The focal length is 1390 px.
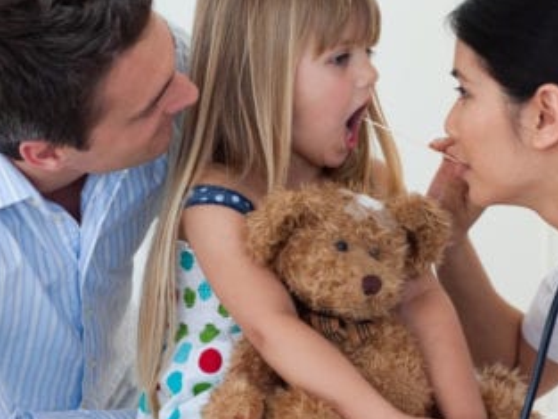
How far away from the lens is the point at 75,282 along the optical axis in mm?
2044

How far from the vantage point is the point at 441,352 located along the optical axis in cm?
183

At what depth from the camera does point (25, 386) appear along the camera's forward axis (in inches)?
82.0

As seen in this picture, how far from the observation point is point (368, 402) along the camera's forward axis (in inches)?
67.4

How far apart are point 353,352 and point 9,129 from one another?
55cm

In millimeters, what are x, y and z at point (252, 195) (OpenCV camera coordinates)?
(-37, -20, 1929)

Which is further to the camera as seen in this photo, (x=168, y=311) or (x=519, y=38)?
(x=168, y=311)

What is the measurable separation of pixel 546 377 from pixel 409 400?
1.70 ft

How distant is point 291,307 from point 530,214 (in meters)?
2.07

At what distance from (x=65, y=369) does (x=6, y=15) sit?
56 centimetres

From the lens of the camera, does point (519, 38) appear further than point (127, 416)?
No

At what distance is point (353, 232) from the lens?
1765 millimetres

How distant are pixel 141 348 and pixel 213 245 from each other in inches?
8.2

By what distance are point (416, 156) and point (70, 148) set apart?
197 centimetres

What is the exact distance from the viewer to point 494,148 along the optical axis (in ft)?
5.59

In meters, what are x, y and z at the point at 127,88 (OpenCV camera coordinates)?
(-0.20, -0.16, 1.89)

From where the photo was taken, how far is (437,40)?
3.75m

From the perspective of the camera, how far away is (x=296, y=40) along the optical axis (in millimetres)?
1944

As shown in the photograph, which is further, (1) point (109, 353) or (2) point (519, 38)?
(1) point (109, 353)

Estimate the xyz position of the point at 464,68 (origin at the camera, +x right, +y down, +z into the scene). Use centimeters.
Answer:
(23, -17, 171)

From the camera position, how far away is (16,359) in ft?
6.74
